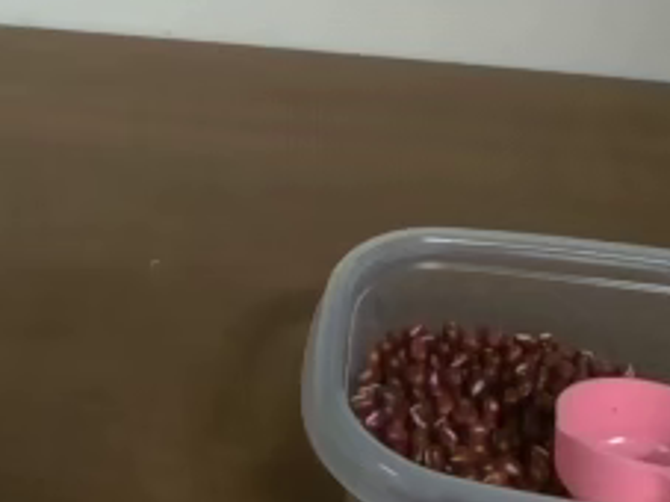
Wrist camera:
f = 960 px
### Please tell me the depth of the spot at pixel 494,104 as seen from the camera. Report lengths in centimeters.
about 56.9 cm

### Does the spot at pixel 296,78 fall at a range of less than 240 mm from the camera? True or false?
false

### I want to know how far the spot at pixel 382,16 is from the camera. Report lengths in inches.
about 23.7 in

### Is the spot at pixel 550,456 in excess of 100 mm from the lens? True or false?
true

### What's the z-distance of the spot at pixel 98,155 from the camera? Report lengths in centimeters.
about 49.0 cm

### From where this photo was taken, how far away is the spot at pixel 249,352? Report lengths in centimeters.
about 37.6 cm

